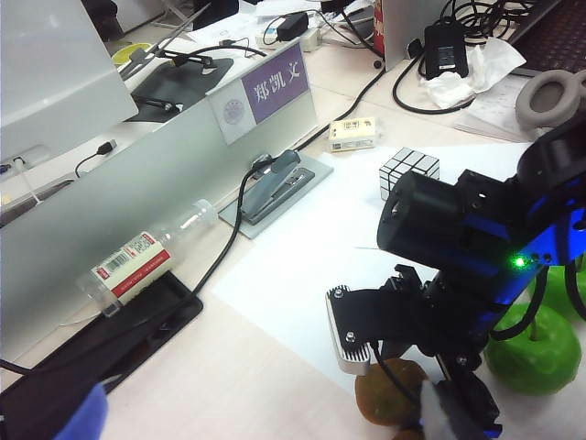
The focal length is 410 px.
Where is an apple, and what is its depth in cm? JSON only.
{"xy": [536, 362], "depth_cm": 35.5}
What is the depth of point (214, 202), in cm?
67.3
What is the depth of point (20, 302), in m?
0.53
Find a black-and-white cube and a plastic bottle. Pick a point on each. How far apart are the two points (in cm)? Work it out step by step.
Black-and-white cube: at (407, 159), depth ≈ 56.8 cm
Plastic bottle: at (119, 279), depth ≈ 53.4 cm
Gap in the image plane ≈ 41.0 cm
Depth gap = 56.8 - 53.4 = 3.4 cm
Distance = √(gap in the image plane² + depth gap²) = √(41.0² + 3.4²) = 41.1 cm
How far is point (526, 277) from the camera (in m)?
0.28
